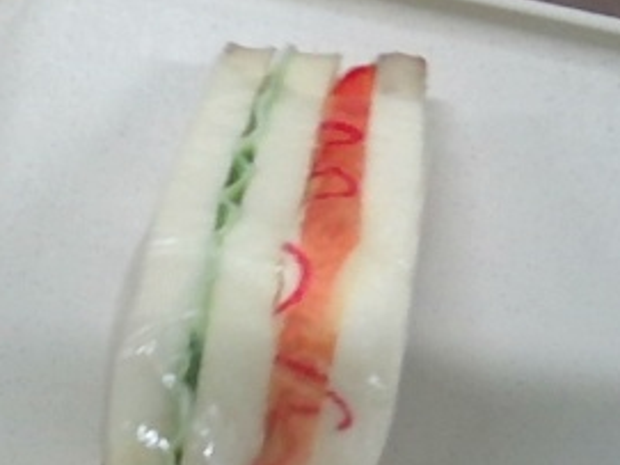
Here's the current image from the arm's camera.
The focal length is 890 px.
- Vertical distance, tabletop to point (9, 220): 0.0 centimetres
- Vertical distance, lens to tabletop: 22.4 centimetres
